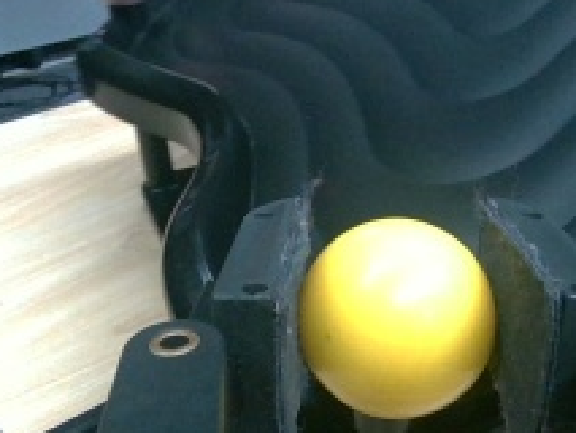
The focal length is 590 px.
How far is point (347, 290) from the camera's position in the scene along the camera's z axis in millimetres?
77

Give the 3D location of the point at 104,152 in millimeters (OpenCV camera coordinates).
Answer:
(-123, -43, 410)

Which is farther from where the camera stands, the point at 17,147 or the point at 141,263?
the point at 17,147

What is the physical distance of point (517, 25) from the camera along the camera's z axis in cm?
17.8

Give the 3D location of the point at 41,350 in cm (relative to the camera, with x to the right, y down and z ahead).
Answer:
(-10.8, 5.9, 26.7)

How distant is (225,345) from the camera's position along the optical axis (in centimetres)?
7.2

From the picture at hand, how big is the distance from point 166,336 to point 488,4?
162 mm

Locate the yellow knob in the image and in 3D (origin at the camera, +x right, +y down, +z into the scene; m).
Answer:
[398,317], at (0.014, 0.013, 0.074)

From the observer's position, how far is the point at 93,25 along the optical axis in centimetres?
171.6

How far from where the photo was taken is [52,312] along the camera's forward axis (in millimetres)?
287

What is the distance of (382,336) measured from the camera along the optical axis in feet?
0.243

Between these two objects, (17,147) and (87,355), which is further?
(17,147)

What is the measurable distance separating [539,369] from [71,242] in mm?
299

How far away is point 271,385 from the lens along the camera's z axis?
0.073m

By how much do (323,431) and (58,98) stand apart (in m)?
1.996

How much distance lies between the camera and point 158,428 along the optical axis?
5.9 centimetres

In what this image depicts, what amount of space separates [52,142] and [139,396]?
39.7 cm
